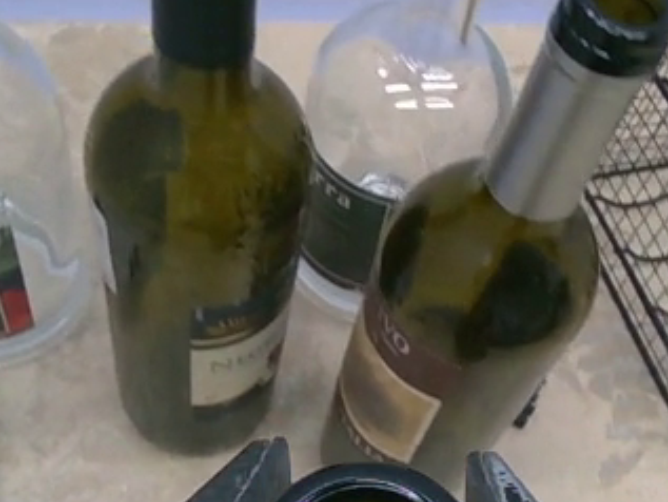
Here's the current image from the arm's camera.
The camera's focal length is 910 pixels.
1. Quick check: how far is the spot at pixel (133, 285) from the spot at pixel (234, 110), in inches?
3.1
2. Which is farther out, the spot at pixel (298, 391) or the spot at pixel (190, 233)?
spot at pixel (298, 391)
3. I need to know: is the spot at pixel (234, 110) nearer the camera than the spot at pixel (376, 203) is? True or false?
True
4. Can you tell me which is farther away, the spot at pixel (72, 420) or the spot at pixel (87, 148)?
spot at pixel (72, 420)
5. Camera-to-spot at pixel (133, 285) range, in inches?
12.6
